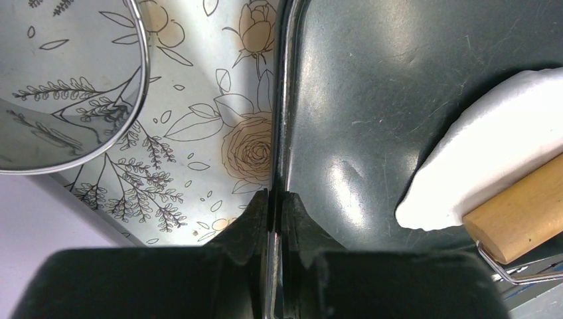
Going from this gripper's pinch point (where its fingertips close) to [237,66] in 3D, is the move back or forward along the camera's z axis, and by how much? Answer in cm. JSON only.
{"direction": "back", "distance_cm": 3.3}

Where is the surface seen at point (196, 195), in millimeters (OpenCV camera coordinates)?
(-44, 17, 146)

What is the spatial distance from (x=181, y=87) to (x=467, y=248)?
10.81 inches

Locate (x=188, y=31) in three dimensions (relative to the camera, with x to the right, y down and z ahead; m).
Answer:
(-0.035, -0.048, 0.105)

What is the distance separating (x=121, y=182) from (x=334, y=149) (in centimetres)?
10.6

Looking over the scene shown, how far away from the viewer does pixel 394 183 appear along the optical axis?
183 millimetres

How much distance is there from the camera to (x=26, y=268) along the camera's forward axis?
14.0cm

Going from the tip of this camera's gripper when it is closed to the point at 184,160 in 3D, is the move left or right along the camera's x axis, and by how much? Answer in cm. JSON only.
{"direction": "left", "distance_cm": 4.4}

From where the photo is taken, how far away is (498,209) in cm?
20.0

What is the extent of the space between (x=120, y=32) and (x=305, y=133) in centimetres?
8.8

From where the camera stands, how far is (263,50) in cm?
11.6

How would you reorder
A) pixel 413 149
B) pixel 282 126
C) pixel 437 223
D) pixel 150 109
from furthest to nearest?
pixel 437 223, pixel 413 149, pixel 282 126, pixel 150 109

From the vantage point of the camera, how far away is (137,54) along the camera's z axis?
10.4 centimetres

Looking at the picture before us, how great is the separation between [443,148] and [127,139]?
169 millimetres

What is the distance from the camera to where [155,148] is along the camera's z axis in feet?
0.414

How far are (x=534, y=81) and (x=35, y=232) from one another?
0.862 feet

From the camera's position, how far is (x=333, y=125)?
0.479 ft

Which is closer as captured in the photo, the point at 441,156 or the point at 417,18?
the point at 417,18

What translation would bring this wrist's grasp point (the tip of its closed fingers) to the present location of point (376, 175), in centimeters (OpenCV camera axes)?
(5.9, -1.1, 2.5)

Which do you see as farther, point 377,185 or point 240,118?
point 377,185

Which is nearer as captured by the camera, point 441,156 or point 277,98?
point 277,98

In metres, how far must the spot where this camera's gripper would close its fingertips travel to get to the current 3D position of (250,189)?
0.017

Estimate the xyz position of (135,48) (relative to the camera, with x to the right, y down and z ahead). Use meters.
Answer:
(-0.054, -0.041, 0.102)

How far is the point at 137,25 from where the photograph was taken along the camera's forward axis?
99 mm

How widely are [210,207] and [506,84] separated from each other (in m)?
0.176

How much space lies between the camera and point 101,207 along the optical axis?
134 millimetres

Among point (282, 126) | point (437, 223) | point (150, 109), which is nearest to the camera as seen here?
point (150, 109)
